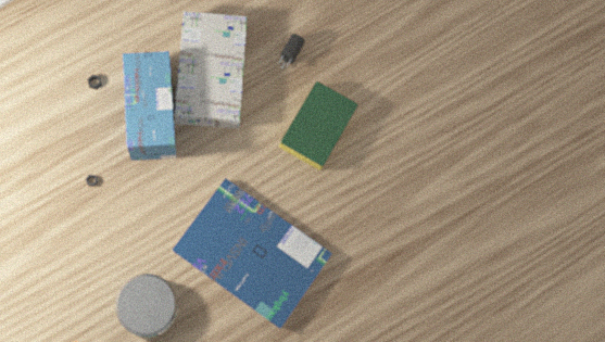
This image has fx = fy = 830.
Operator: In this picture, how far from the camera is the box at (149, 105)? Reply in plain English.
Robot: Somewhere near 45.1in.
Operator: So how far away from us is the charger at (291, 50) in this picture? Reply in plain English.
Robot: Around 48.7in.
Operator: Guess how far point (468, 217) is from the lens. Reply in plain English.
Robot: Around 48.9in.
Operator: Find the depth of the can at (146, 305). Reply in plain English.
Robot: It's about 44.1in away.
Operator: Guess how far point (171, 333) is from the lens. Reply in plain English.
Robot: Roughly 45.2in from the viewpoint.
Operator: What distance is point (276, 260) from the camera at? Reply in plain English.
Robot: Point (276, 260) sits about 46.2in away.
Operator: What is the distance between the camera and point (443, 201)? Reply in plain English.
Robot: 49.0in.
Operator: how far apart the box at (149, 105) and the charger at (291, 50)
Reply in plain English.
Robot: Best guess: 9.2in.
